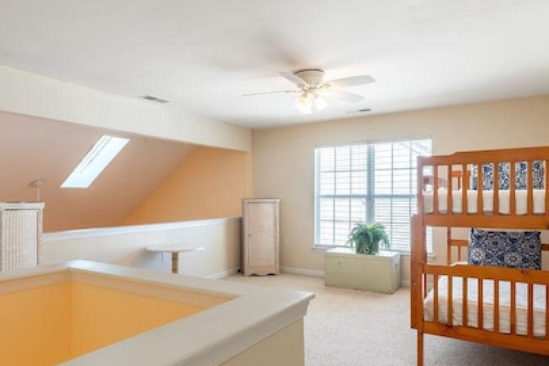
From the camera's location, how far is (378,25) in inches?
107

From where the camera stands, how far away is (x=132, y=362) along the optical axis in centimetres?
75

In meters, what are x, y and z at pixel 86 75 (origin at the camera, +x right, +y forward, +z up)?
(-1.65, 3.46, 0.94)

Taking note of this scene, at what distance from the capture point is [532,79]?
408 centimetres

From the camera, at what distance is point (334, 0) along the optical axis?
7.74ft

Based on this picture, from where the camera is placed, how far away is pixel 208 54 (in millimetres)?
3084

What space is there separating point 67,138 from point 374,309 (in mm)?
3908

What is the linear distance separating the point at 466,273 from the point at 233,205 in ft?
13.9

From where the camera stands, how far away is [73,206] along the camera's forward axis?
5.78 meters

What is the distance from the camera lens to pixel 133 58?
10.2 feet

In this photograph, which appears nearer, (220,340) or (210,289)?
(220,340)

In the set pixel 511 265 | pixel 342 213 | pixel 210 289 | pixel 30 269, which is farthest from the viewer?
pixel 342 213

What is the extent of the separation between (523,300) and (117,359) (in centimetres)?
308

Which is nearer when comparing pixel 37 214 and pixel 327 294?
pixel 37 214

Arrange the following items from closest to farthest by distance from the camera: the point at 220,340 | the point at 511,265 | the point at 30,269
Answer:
the point at 220,340 < the point at 30,269 < the point at 511,265

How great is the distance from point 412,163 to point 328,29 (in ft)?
10.2

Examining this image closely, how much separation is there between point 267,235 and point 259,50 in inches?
132

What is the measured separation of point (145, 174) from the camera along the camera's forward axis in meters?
6.43

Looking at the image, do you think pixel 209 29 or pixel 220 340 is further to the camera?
pixel 209 29

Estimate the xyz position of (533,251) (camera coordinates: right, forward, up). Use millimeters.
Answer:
(2252, 3807, -609)

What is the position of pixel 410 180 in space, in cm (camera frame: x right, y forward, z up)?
(169, 537, 2)

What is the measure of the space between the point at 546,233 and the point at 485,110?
150 centimetres

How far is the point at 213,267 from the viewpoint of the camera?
18.4 ft
